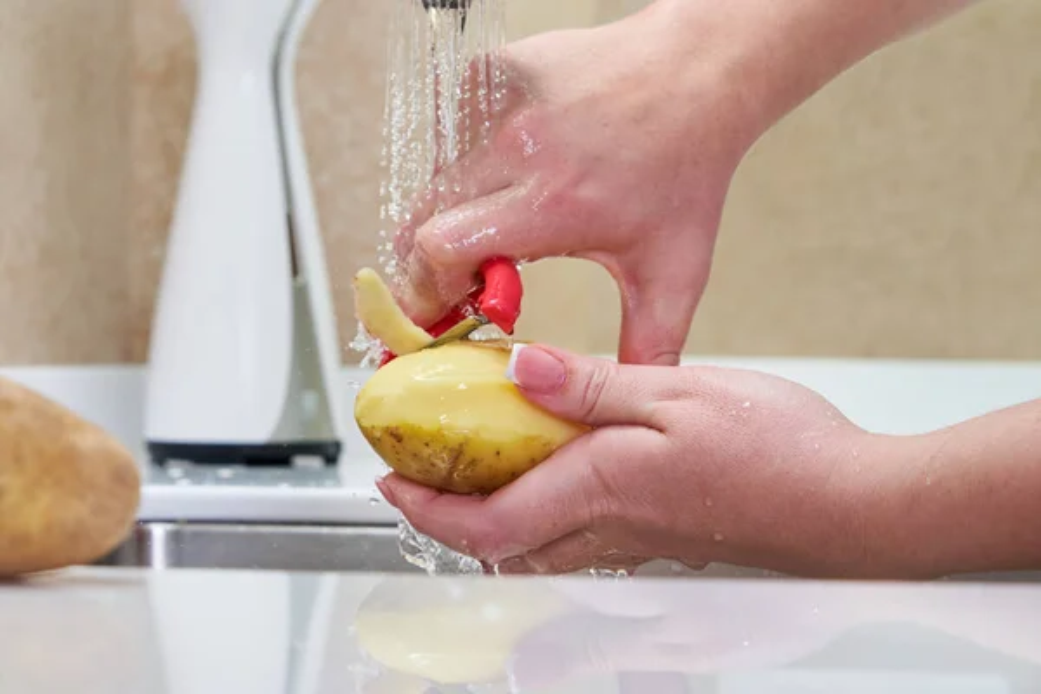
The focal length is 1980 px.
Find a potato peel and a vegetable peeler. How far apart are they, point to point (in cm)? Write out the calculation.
Potato peel: at (386, 314), depth ≈ 62.1 cm
Vegetable peeler: at (481, 306), depth ≈ 63.6 cm
Gap in the image plane ≈ 3.0 cm
Depth gap = 63.6 - 62.1 = 1.5 cm
Straight-line distance = sqrt(gap in the image plane^2 + depth gap^2) = sqrt(3.0^2 + 1.5^2) = 3.4 cm
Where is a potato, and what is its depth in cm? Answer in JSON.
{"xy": [448, 406], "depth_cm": 58.9}
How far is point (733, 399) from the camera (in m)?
0.588
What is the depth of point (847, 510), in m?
0.572
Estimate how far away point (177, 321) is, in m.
0.935
